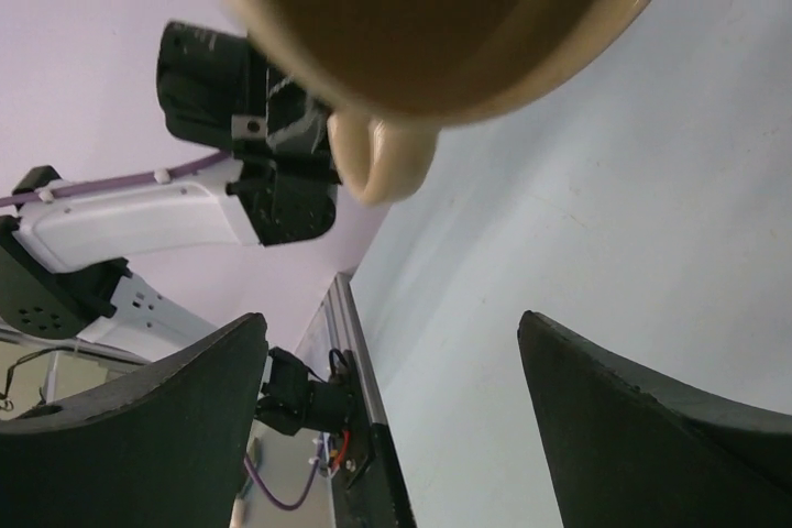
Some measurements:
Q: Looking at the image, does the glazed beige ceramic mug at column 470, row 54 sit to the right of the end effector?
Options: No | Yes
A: Yes
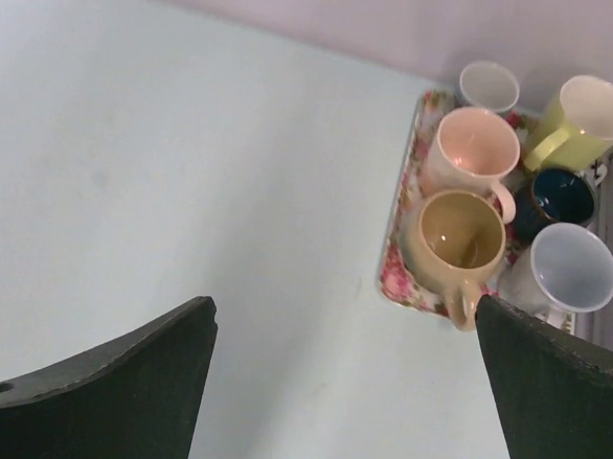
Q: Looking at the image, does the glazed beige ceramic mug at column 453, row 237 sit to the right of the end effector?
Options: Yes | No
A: Yes
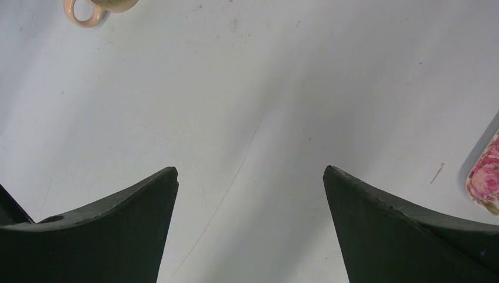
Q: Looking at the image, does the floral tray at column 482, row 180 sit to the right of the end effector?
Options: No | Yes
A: Yes
